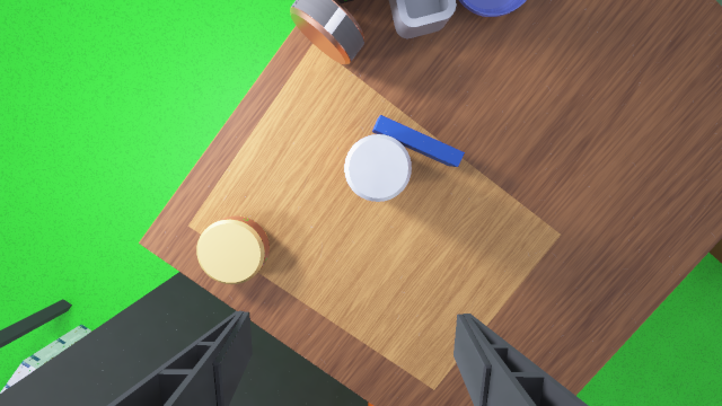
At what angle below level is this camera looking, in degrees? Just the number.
82
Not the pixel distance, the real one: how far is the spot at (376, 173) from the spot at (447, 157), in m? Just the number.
0.12
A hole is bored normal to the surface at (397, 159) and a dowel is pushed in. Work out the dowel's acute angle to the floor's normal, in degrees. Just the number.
0
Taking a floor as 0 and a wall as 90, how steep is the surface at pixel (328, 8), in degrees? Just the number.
1
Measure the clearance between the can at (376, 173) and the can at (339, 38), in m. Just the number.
0.09
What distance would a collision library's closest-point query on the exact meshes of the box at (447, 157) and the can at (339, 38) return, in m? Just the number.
0.07
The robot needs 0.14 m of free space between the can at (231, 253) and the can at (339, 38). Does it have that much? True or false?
True.
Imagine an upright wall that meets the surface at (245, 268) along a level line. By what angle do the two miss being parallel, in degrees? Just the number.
90
